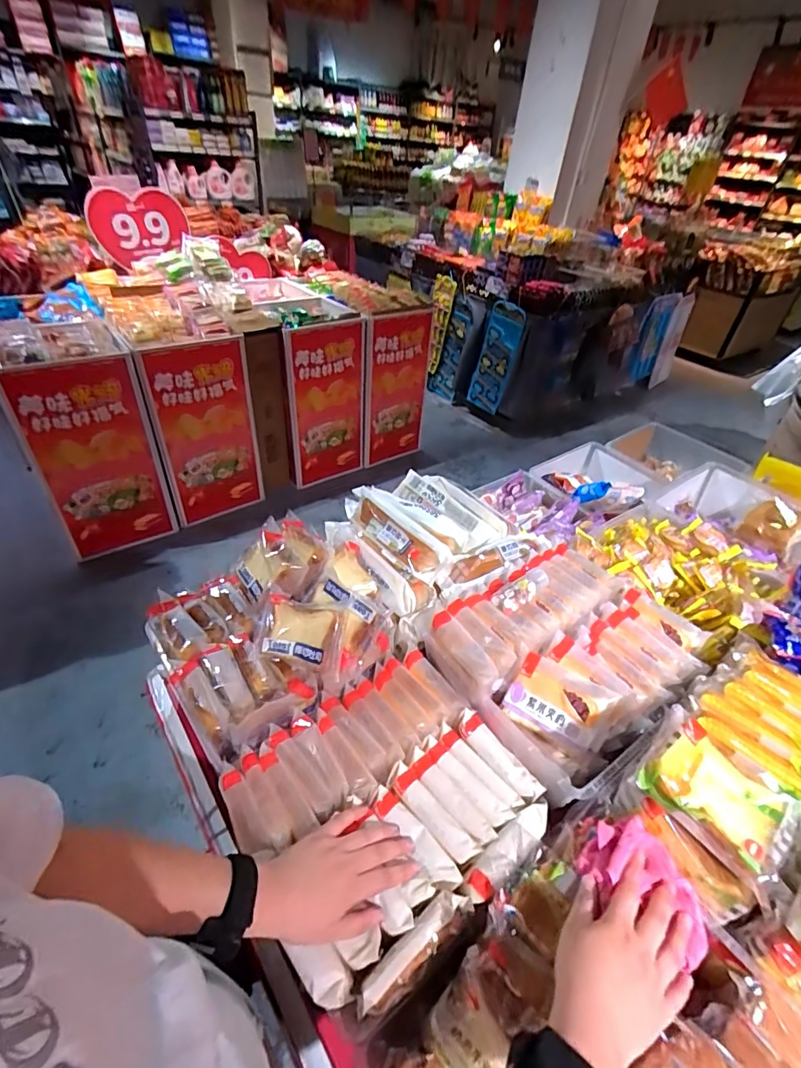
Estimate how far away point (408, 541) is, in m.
0.834
